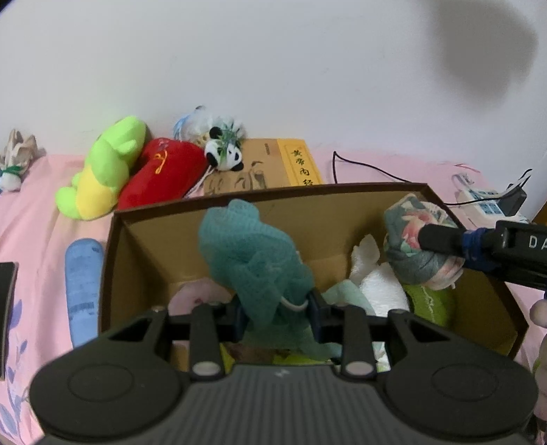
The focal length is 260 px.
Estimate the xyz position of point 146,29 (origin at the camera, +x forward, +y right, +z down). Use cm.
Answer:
(27.7, -19.6, -29.2)

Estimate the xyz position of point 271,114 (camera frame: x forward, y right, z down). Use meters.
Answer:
(0.434, -0.005, -0.192)

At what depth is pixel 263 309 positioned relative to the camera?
4.47 inches

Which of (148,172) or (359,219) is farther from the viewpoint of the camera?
(148,172)

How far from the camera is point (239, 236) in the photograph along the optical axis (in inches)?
4.74

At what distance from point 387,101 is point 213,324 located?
50.7cm

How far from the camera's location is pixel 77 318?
187 mm

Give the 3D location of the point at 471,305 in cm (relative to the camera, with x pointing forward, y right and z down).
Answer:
(20.8, 21.1, 8.8)

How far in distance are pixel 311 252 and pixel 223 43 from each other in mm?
332

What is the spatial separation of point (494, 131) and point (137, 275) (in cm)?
85.9

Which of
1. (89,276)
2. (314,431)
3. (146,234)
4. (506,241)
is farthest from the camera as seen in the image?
(89,276)

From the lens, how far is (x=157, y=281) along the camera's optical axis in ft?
0.79

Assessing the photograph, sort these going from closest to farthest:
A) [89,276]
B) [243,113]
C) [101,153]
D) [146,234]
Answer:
1. [146,234]
2. [89,276]
3. [101,153]
4. [243,113]

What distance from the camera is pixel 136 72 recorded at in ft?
1.07

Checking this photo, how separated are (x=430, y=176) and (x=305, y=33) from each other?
39.4cm

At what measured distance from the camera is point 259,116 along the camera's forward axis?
0.43 m

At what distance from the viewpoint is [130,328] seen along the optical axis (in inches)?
3.05

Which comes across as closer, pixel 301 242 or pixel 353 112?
pixel 301 242

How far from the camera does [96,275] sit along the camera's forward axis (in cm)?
22.5

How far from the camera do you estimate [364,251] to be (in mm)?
277

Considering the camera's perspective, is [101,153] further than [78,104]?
No

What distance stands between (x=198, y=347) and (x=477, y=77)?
2.261 feet

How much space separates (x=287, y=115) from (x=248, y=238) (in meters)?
0.38
